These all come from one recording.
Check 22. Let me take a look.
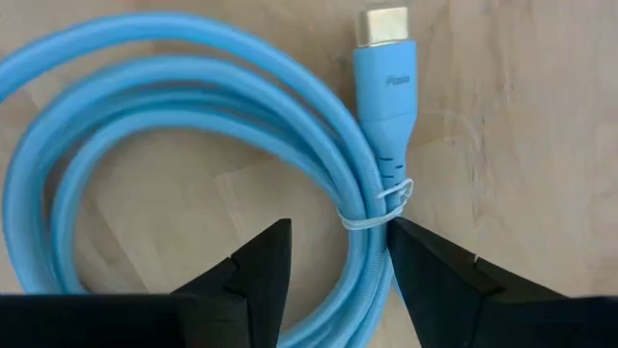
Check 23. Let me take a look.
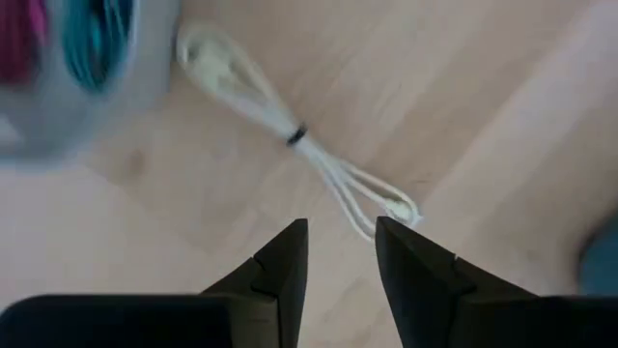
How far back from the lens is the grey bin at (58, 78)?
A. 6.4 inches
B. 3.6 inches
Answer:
A.
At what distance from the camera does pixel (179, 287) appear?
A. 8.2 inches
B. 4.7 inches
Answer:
A.
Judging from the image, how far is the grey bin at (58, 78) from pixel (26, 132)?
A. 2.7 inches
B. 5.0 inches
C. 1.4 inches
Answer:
C.
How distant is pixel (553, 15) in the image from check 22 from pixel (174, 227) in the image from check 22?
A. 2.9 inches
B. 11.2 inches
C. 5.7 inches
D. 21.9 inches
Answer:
C.
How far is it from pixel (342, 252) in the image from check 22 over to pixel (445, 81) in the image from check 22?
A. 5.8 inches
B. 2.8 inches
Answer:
B.
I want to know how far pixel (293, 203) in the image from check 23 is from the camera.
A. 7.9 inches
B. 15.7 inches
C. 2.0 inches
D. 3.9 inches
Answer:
A.
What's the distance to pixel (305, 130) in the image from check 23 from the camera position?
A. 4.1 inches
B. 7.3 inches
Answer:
B.
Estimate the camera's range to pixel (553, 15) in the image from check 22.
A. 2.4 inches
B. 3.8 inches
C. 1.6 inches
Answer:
B.
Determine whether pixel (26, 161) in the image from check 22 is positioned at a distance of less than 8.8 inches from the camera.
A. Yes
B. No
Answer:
A.
